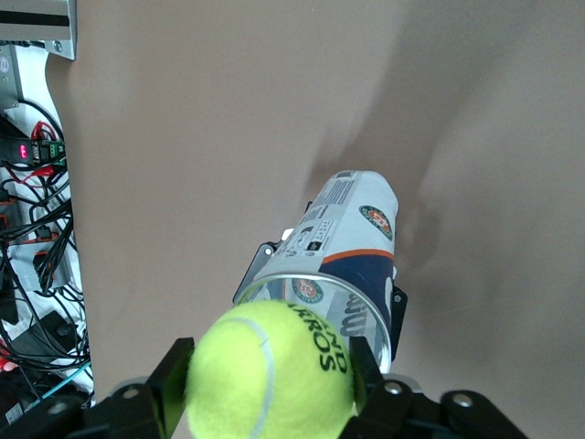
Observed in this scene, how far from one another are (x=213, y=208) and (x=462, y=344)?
1.032 feet

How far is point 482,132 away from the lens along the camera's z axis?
28.8 cm

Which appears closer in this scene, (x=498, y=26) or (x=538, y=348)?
(x=498, y=26)

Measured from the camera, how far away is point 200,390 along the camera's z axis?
125 mm

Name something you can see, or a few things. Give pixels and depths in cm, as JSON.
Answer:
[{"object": "can", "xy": [343, 261], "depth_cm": 17.3}, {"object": "yellow tennis ball", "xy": [271, 370], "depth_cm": 11.9}]

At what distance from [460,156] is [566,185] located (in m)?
0.084

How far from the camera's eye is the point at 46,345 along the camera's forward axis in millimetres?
679

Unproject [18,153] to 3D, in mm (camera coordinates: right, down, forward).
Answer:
(-368, -90, 466)

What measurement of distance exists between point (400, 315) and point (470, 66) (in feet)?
0.654

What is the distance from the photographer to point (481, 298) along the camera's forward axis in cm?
34.7

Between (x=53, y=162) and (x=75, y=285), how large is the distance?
24.0 cm

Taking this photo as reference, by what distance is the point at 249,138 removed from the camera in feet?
1.187

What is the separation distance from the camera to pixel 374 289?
0.552 feet

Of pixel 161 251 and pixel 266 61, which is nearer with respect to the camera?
pixel 266 61

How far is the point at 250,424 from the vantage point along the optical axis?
114 mm

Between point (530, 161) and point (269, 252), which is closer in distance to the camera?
point (269, 252)

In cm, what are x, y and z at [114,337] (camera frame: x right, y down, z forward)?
(-31.5, 20.3, 61.5)

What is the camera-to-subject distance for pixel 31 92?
1.482 feet
